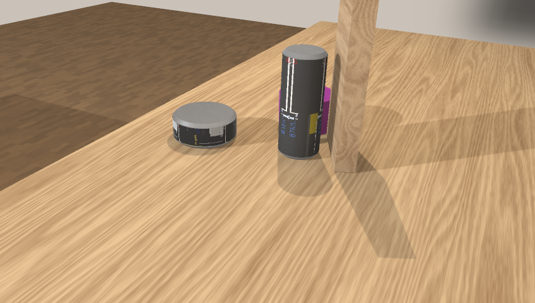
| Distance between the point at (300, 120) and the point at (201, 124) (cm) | 12.6 cm |
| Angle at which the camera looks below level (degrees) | 27° |
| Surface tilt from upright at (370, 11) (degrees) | 0° |
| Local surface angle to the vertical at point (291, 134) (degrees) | 0° |
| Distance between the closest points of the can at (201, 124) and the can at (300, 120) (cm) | 6.2 cm |
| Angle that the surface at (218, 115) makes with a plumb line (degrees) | 90° |
